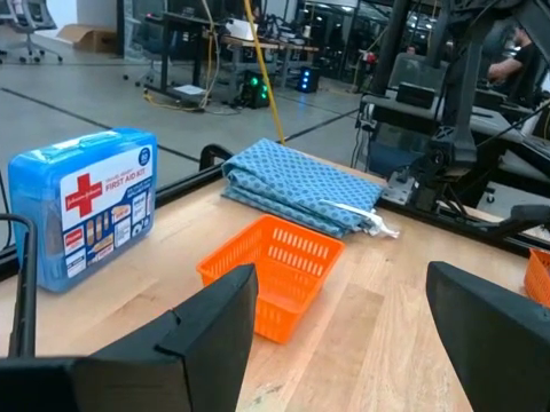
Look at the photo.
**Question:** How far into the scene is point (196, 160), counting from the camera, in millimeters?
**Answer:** 3090

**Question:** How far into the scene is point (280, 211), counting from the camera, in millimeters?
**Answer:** 606

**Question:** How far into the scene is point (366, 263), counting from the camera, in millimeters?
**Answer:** 533

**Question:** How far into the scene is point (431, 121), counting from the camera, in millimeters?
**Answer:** 1033

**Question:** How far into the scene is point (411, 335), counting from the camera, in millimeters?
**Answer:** 412

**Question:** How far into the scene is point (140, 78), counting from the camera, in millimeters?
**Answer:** 5072

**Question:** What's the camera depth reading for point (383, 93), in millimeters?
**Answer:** 1137

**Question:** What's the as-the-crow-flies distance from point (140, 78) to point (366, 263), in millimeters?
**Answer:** 5227

